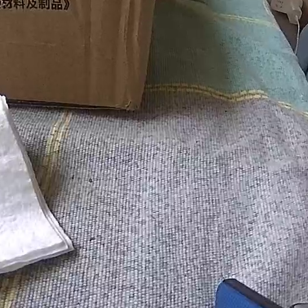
What's the straight distance from the spot at pixel x=87, y=261 over to the grey woven blanket at pixel x=182, y=190, in centimetres?
5.5cm or so.
I need to know which of the grey woven blanket at pixel x=182, y=190 and the spot at pixel x=255, y=14 is farther from the camera.
the spot at pixel x=255, y=14
Depth to the spot at pixel x=153, y=190, please. Measure in centimetres.
About 19.1cm.
